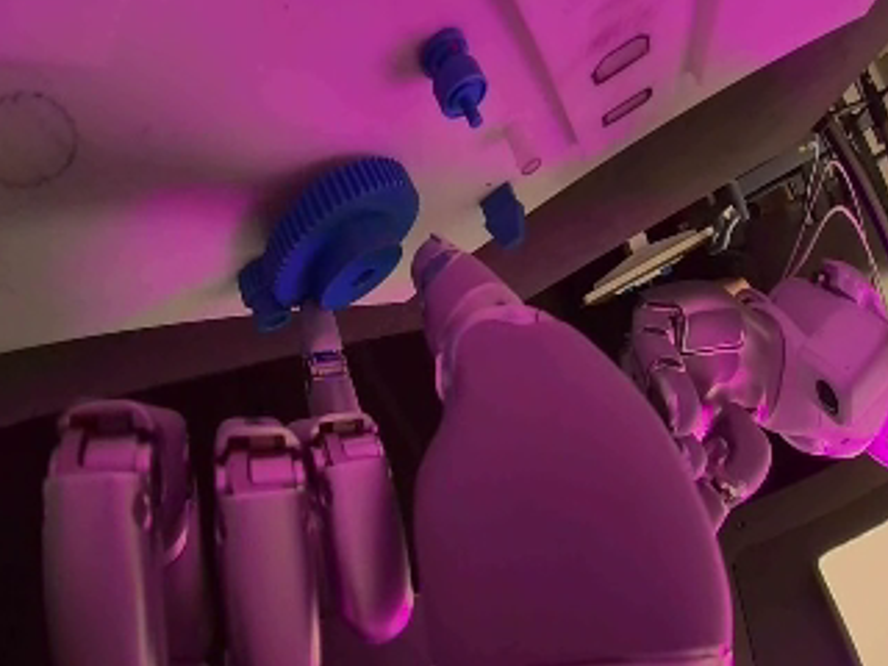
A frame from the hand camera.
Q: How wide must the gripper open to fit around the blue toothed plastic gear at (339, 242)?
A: To fit around the blue toothed plastic gear at (339, 242), the fingers should spread 1.5 inches.
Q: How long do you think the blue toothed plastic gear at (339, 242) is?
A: The longest visible dimension of the blue toothed plastic gear at (339, 242) is 3.0 inches.
